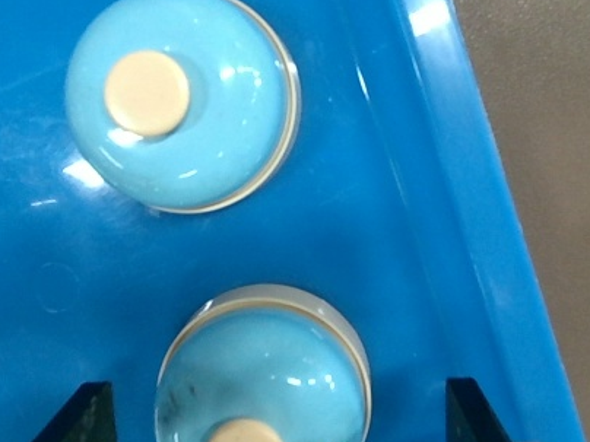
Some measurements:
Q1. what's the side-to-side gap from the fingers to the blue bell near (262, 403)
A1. 0.3cm left

